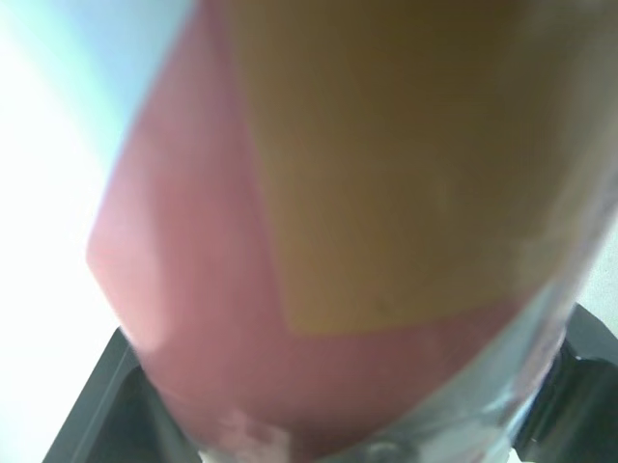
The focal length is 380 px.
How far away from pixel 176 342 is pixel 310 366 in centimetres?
2.5

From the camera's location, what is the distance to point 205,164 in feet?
0.180

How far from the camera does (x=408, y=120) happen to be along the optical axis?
49 mm

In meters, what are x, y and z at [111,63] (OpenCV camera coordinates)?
(-0.032, -0.027, 0.060)

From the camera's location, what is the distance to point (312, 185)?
0.171ft

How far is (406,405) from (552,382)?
1.01 inches

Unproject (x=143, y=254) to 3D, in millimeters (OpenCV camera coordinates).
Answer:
(-28, 4, 64)

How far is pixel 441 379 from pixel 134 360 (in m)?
0.055

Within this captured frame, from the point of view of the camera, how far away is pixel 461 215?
0.178 feet

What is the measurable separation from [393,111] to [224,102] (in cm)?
2.3

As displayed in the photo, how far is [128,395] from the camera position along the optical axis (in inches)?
2.64

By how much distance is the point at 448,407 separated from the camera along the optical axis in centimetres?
6.5

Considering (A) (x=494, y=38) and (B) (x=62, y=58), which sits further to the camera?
(B) (x=62, y=58)

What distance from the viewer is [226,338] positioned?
0.063m

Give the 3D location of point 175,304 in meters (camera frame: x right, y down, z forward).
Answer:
(-0.023, 0.012, 0.064)

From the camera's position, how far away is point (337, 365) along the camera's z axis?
6.1 cm

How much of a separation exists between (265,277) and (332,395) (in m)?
0.024

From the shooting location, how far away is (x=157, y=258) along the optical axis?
63mm

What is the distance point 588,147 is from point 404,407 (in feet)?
0.177
